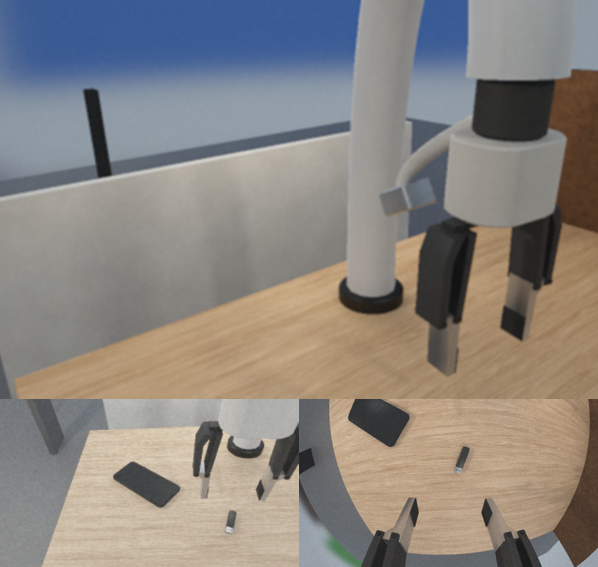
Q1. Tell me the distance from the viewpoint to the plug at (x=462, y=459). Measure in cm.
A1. 20.2

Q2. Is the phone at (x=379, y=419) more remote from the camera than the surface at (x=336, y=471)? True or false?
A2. False

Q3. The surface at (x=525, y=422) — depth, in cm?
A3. 16.7

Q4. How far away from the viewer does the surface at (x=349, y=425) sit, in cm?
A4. 16.0

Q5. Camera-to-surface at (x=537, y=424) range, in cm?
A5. 16.6

